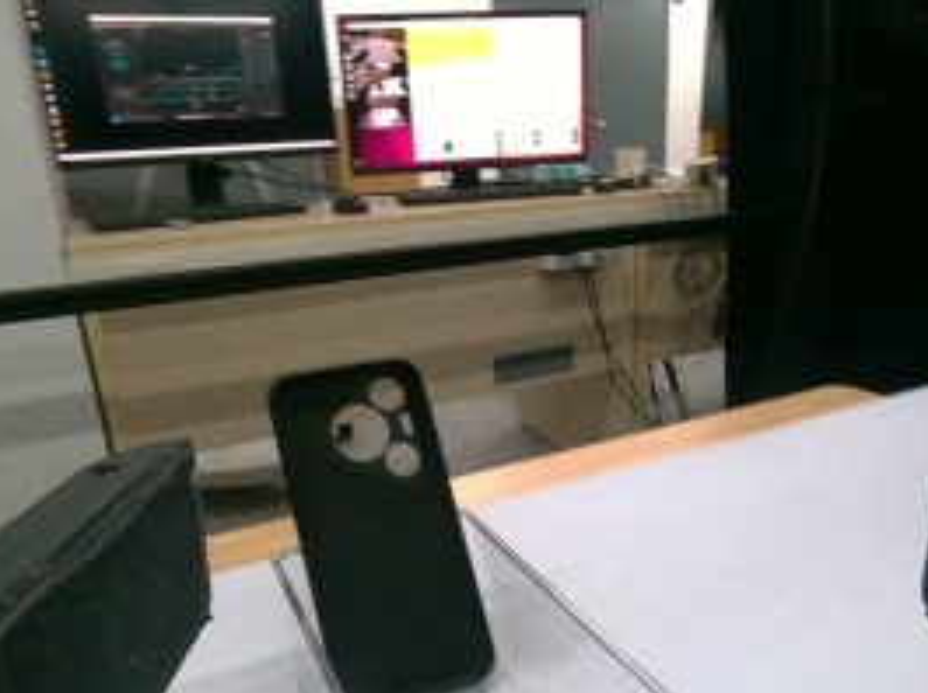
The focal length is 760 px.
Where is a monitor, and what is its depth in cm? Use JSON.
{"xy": [460, 78], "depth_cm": 181.6}
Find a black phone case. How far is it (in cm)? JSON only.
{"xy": [400, 607], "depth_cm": 36.1}
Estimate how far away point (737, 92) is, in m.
1.486
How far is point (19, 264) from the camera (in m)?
1.237
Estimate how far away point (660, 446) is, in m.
0.695
